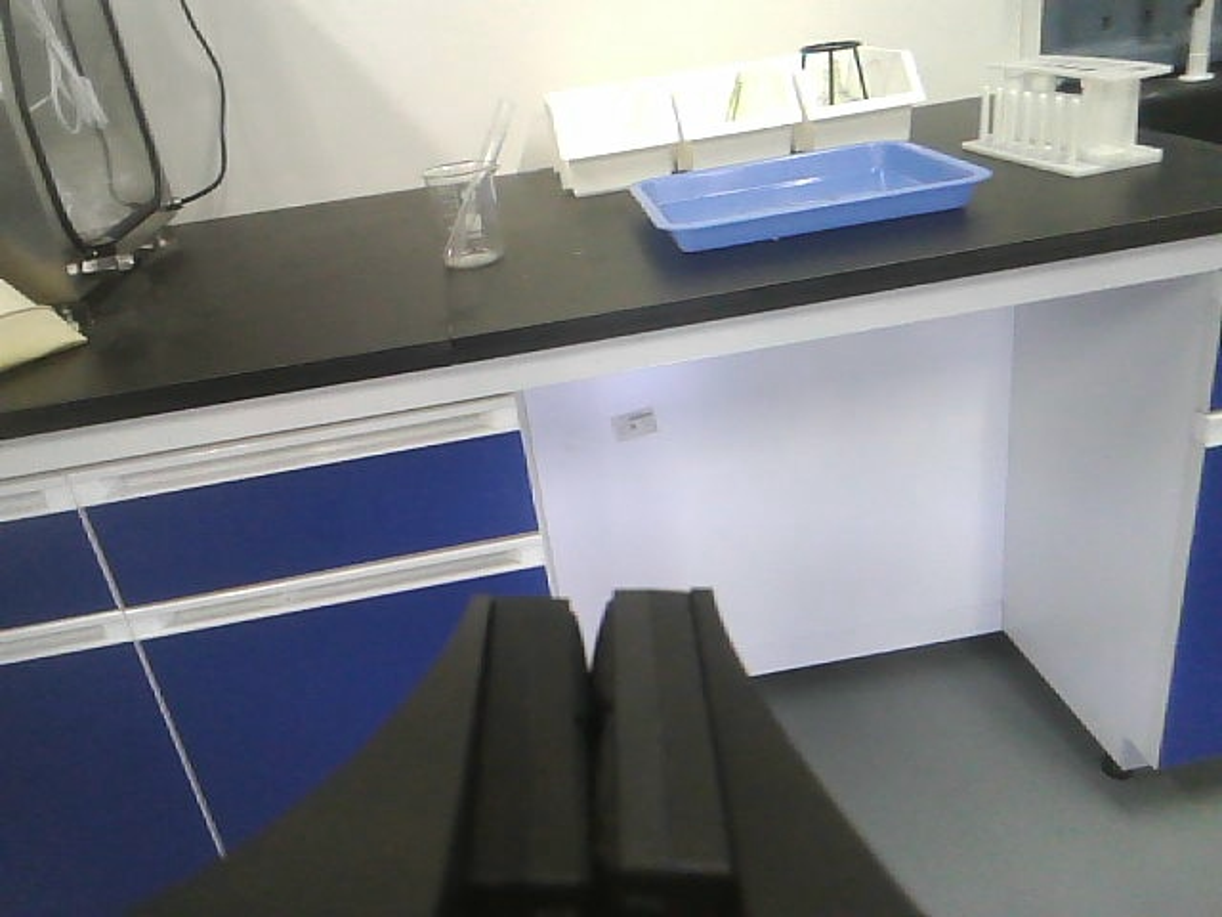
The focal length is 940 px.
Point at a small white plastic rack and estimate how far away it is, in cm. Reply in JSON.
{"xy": [1054, 113], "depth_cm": 100.9}
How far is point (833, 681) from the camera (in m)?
1.403
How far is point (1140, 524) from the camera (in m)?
1.061
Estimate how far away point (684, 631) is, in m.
0.101
